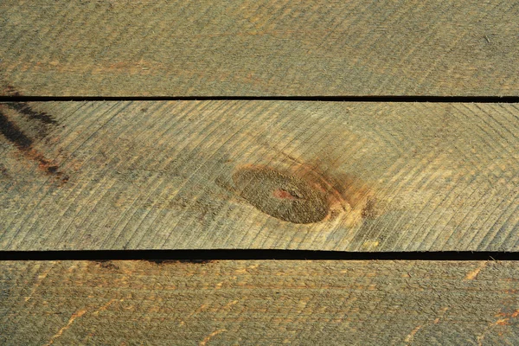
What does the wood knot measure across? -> 3.5 centimeters.
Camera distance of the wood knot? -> 53.3 centimeters.
